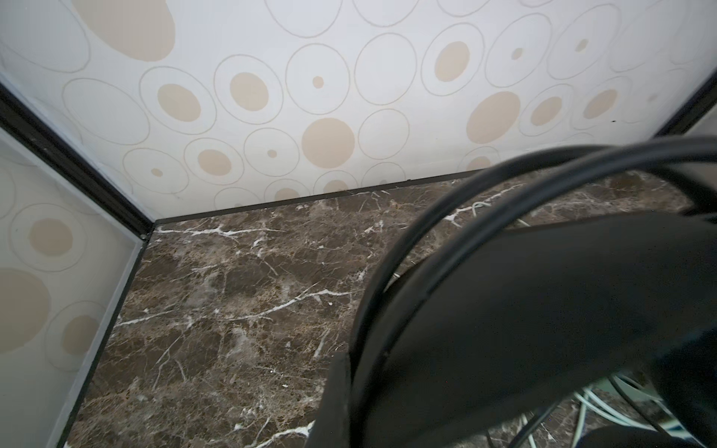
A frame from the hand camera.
Compute the depth of the point at 298,69 in camera coordinates. [metres] Number only.

0.390

Let me check the distance from the point at 236,177 to the point at 300,281. [metres] Number only.

0.251

How far apart are the point at 139,45 and the point at 184,244 in real space, point to point, in metres? Number only.

0.312

closest to cam between the point at 139,45 and the point at 184,244?

point at 139,45

Depth to the point at 263,354, please. [metres] Number only.

0.370

For this image, determine the depth of the point at 369,132. [metres] Number only.

0.489

